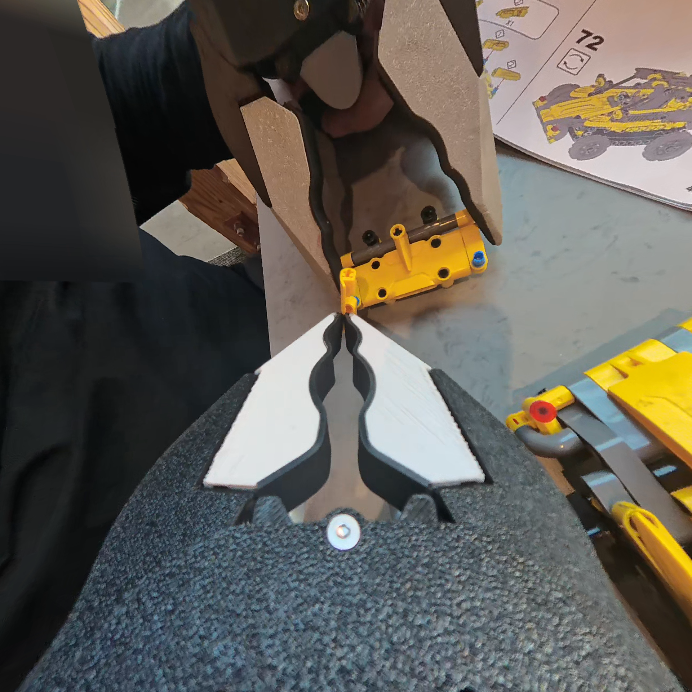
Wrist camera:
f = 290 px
How far is the spot at pixel 266,569 from me, looking through this camera?
Options: 0.8 cm | 4.7 cm | 1.5 cm | 2.6 cm
-> 4.7 cm
Between the large yellow model vehicle near 636,430 and the small yellow brick assembly near 415,269, what's the distance?
Options: 24.3 cm | 10.3 cm | 15.8 cm
-> 10.3 cm
Checking: how far is the spot at pixel 3,398 from my camera right now?
Options: 34.9 cm | 76.4 cm | 167.6 cm | 15.9 cm
-> 15.9 cm
How far is the spot at pixel 221,387 to the open instruction booklet near 599,93?
Options: 130.5 cm | 61.0 cm | 28.5 cm | 279.2 cm
-> 28.5 cm
What's the length of the vector from the spot at pixel 567,582 to the spot at pixel 3,398?
Options: 15.6 cm | 40.3 cm | 25.1 cm | 9.7 cm
-> 25.1 cm
Work out how far the large yellow model vehicle near 636,430 is from the camera's viewpoint.
Options: 36.1 cm | 18.1 cm | 9.0 cm | 4.5 cm
-> 9.0 cm
If you measured straight from the spot at pixel 266,569 to the spot at pixel 351,490 with a ruler, what would you get?
Options: 11.8 cm | 20.2 cm
-> 11.8 cm
